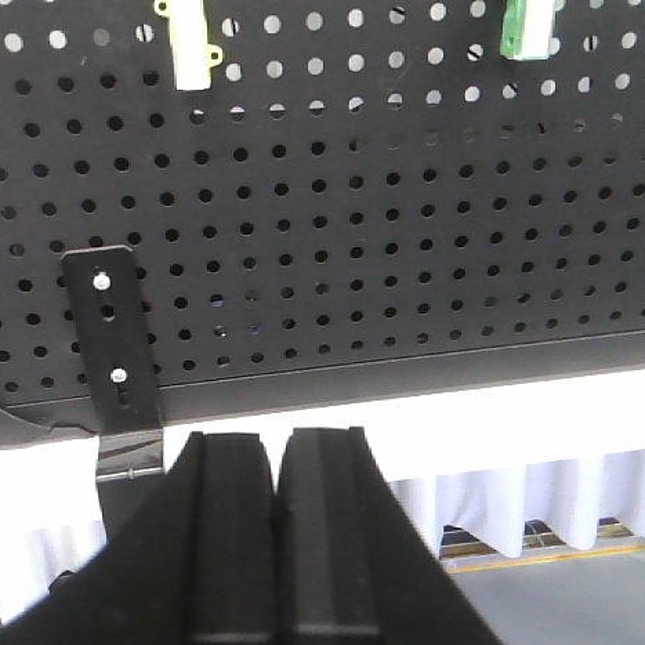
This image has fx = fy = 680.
The length of the black bracket is about 101 millimetres.
The estimated depth of the black bracket from the camera is 304 millimetres.
The real-world width of the black bracket is close to 31 millimetres.
